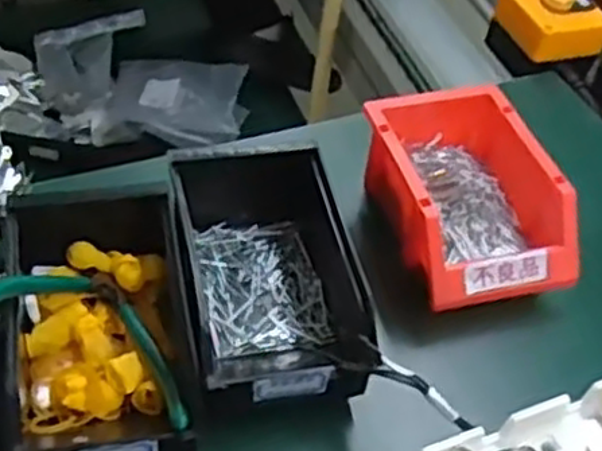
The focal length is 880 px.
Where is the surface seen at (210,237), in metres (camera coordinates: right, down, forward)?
(-0.065, 0.009, 0.631)

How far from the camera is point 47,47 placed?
1.534m

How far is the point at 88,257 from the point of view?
563mm

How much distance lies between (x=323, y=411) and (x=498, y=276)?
150mm

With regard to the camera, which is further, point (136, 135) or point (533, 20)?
point (136, 135)

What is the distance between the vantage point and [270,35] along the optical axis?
1.854m

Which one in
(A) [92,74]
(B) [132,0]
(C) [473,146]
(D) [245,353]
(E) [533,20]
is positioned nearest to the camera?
(D) [245,353]

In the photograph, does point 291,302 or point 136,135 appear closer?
point 291,302

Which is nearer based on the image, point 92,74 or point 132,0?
point 92,74

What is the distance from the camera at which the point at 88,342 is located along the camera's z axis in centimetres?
53.4

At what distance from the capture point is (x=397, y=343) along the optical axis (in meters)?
0.599

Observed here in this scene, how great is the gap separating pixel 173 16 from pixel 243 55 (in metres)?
0.311

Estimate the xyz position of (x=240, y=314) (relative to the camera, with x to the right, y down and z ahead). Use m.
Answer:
(-0.041, 0.060, 0.591)

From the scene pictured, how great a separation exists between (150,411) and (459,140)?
0.340 meters

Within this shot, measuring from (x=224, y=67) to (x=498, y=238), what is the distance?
116.2cm

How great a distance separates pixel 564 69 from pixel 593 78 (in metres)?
0.076

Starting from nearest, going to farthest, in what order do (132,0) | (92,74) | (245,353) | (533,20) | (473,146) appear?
1. (245,353)
2. (473,146)
3. (533,20)
4. (92,74)
5. (132,0)

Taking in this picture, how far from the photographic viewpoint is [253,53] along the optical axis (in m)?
1.870

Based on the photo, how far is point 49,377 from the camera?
53.1 cm

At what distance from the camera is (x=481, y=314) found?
633mm

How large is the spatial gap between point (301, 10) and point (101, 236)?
1.354m

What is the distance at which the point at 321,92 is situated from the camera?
1.659 m

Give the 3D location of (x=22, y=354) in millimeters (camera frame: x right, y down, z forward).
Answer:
(-169, 79, 521)
